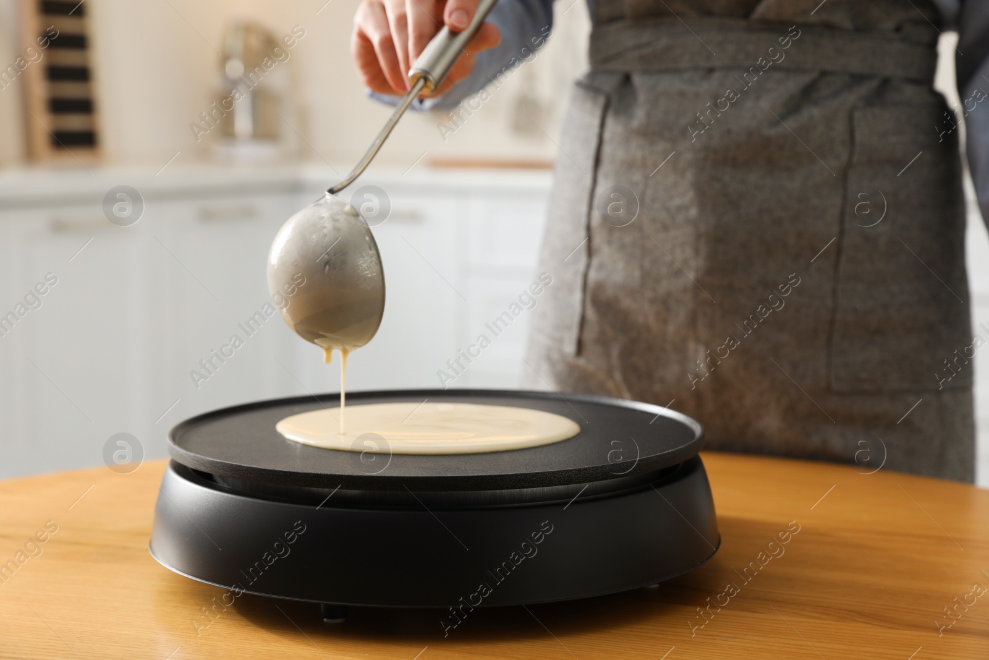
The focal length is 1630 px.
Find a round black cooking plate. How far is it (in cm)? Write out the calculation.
Pixel: (544, 465)
Opposite edges: (168, 450), (702, 441)
Size in pixels = sqrt((702 - 168)^2 + (450 - 441)^2) = 534 px
Real size: about 31.4 cm
Depth = focal length * real size / size in pixels = 1630 * 31.4 / 534 = 95.8 cm
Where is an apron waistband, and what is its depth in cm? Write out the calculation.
Pixel: (756, 49)
Opposite edges: (591, 42), (934, 54)
Size in pixels = sqrt((934 - 591)^2 + (54 - 42)^2) = 343 px
Real size: about 28.4 cm
Depth = focal length * real size / size in pixels = 1630 * 28.4 / 343 = 135.0 cm
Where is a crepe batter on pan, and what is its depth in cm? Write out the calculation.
Pixel: (429, 427)
Opposite edges: (278, 427), (578, 427)
Size in pixels = 578 - 278 = 300 px
Real size: about 18.8 cm
Depth = focal length * real size / size in pixels = 1630 * 18.8 / 300 = 102.1 cm
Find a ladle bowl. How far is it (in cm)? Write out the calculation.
Pixel: (327, 274)
Opposite edges: (314, 203), (345, 349)
Size in pixels = sqrt((345 - 314)^2 + (349 - 203)^2) = 149 px
Real size: about 9.2 cm
Depth = focal length * real size / size in pixels = 1630 * 9.2 / 149 = 100.6 cm
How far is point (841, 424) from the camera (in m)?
1.324
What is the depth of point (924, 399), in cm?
131.6
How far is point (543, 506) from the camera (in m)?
0.890
